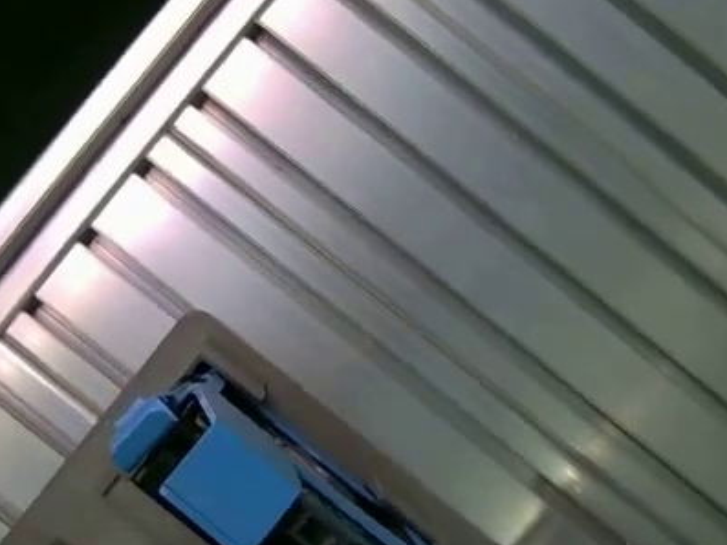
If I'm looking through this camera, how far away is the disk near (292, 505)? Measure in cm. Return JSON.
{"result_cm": 16.5}
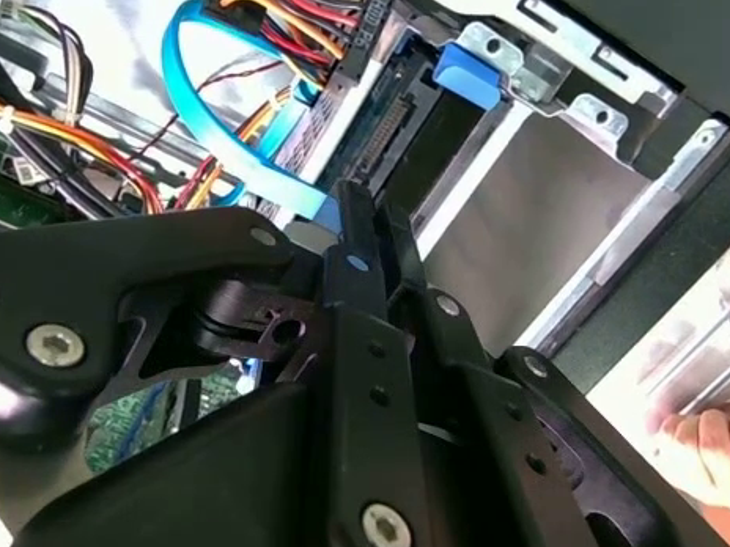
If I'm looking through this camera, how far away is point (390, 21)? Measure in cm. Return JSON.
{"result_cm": 15.6}
